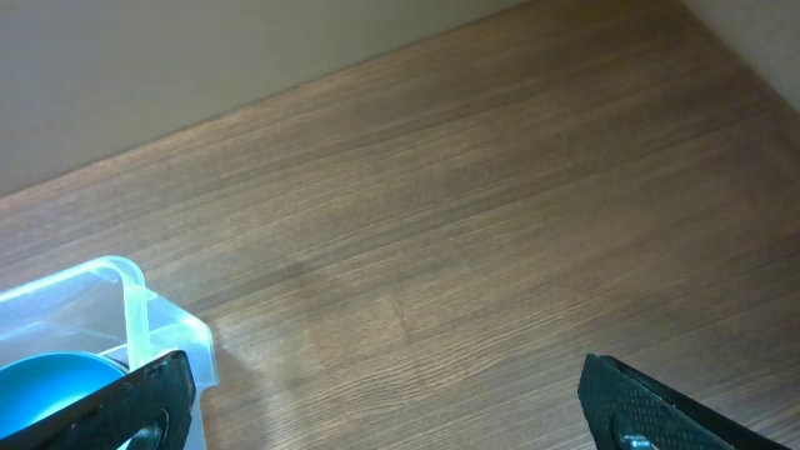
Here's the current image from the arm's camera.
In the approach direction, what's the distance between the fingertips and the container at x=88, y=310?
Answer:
About 18.6 cm.
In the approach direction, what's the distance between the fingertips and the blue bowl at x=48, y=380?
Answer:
About 17.4 cm.
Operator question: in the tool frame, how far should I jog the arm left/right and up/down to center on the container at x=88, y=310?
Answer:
Left by 24.5 cm, down by 12.3 cm.
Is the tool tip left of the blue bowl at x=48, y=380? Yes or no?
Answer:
No.
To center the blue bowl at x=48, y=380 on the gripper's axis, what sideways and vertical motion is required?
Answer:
Left by 28.8 cm, down by 18.4 cm.
